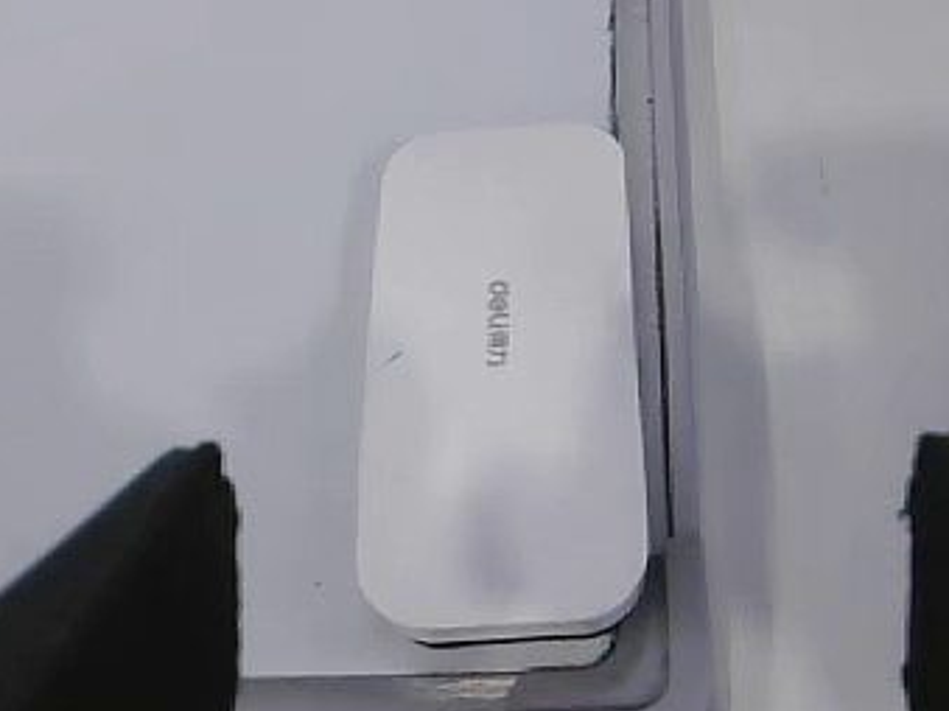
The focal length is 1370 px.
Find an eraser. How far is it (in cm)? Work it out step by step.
Pixel: (502, 410)
Endpoints: (365, 383), (636, 383)
Apparent size = 636 − 365 = 271 px
Actual size ≈ 6.0 cm
Distance = focal length × actual size ÷ apparent size = 1370 × 6.0 ÷ 271 = 30.3 cm
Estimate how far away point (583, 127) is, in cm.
35.1
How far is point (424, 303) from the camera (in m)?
0.314
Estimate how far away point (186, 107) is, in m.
0.401
